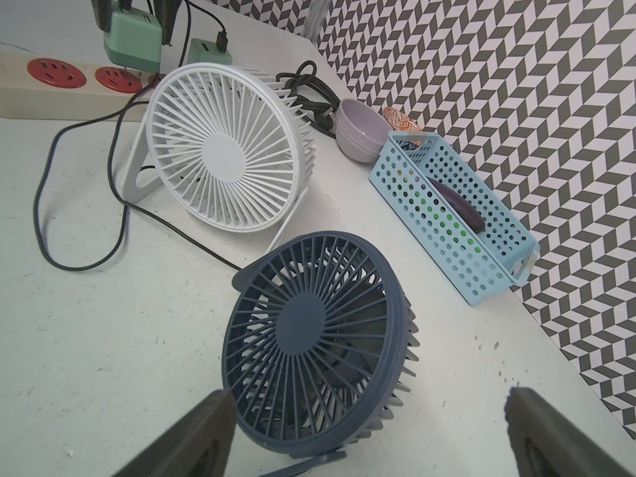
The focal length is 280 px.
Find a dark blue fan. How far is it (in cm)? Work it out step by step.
Position in the image: (315, 336)
Endpoints: (270, 252), (359, 439)
Span in the image = √((359 − 270)² + (439 − 252)²) = 207 px
Physical span ≈ 12.2 cm
Depth = focal length × physical span ÷ span in the image = 280 × 12.2 ÷ 207 = 16.5 cm
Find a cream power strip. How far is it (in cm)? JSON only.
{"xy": [40, 100], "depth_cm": 25.5}
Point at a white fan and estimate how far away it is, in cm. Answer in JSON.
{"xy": [223, 148], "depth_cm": 23.1}
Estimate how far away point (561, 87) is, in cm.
45.6
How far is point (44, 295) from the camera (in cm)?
19.3
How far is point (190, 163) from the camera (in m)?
0.238
